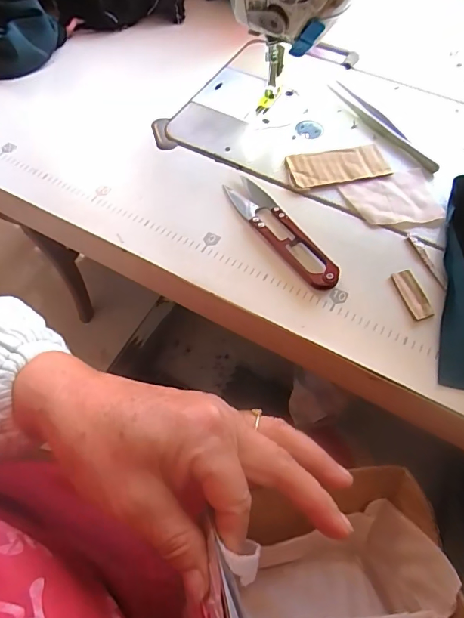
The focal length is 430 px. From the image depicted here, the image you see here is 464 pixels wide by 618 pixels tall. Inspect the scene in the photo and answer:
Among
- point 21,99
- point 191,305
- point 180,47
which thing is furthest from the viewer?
point 180,47

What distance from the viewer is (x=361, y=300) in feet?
0.941

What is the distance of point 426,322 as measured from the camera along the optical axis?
0.276 m

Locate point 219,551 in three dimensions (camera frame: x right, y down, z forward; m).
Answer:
(-0.006, 0.112, 0.198)

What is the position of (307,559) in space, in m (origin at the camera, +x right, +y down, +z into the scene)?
(0.050, 0.167, 0.285)

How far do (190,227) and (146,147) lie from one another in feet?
0.332

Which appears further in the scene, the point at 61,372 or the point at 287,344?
the point at 287,344

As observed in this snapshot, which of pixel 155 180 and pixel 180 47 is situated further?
pixel 180 47

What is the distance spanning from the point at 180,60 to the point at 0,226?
85.7 centimetres

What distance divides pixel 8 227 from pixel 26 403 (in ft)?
3.434

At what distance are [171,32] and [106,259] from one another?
29.6 centimetres

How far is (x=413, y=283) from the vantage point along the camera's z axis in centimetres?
29.0

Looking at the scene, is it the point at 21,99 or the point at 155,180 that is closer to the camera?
the point at 155,180

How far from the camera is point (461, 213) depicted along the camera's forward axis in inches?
12.22

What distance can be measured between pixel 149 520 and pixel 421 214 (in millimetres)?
276

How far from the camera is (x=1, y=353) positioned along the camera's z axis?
0.232 meters

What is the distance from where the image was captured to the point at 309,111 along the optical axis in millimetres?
388

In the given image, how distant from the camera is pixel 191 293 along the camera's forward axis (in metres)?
0.302

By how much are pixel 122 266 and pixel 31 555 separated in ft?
0.639

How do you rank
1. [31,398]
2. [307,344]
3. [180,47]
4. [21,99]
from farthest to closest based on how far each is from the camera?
[180,47]
[21,99]
[307,344]
[31,398]

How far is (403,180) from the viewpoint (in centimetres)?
34.0

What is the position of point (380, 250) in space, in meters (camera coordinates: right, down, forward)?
(0.107, -0.042, 0.309)

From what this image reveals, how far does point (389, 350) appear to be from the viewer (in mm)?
267
